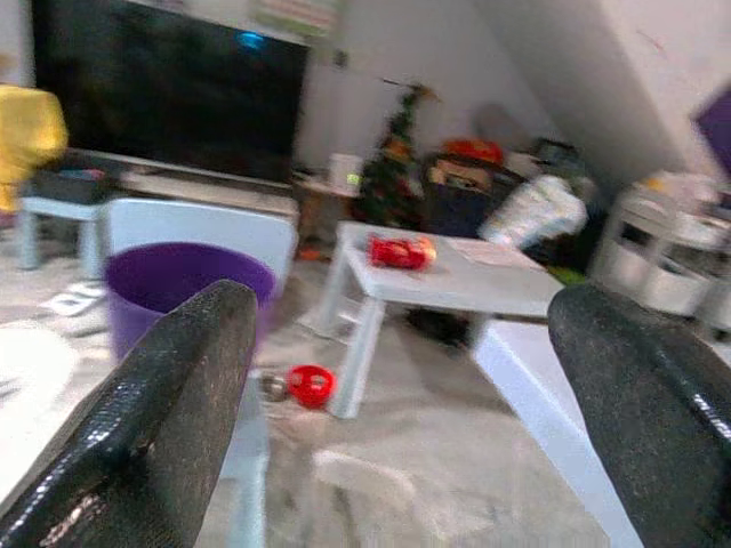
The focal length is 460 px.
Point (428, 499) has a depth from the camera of 115.1cm.
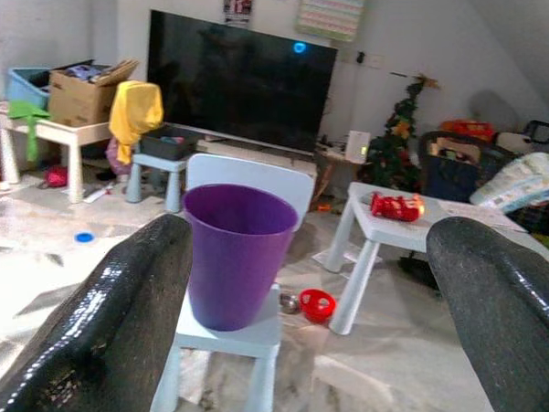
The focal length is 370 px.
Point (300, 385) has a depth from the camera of 113.1cm.
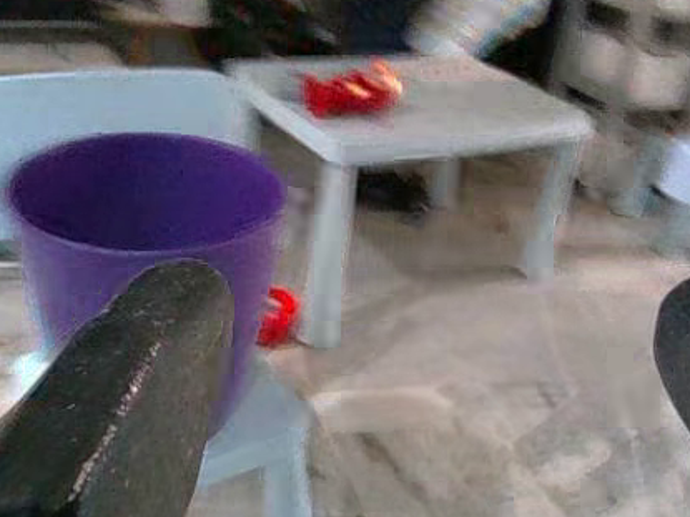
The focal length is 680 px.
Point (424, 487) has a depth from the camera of 111.7cm.
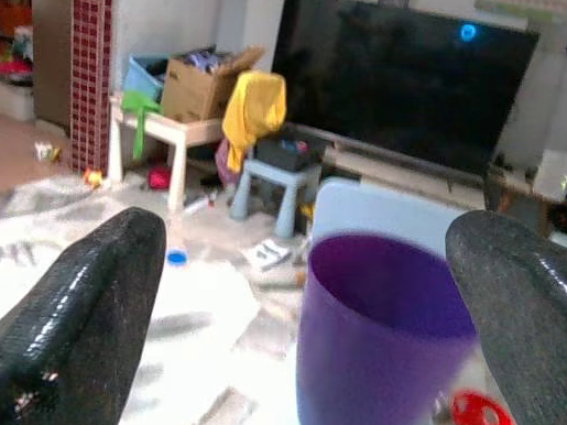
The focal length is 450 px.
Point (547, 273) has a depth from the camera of 7.2cm.
